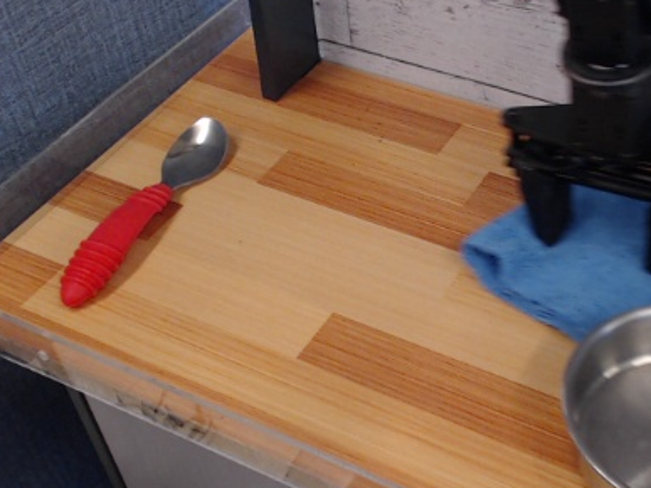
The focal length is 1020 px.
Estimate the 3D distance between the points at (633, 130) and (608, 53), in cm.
3.8
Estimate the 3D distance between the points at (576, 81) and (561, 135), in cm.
4.6
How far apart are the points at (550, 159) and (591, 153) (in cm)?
3.3
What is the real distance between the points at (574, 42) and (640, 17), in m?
0.03
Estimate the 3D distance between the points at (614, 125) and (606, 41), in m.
0.04
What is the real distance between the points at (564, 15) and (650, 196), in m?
0.09
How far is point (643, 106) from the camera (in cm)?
42.6
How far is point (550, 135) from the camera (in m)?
0.45
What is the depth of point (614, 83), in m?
0.40
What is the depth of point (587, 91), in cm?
41.8
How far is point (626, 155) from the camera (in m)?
0.43
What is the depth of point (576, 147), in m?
0.44
